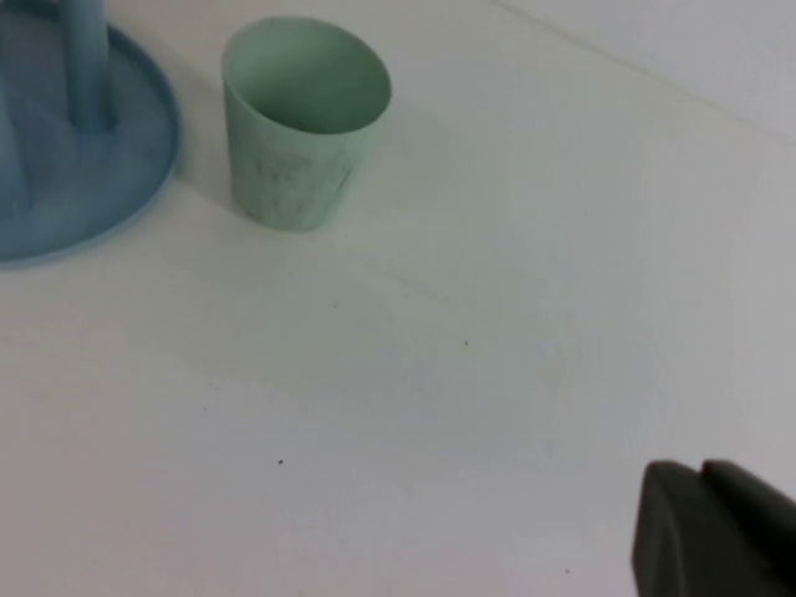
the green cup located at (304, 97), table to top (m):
0.085
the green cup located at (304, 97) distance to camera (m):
0.393
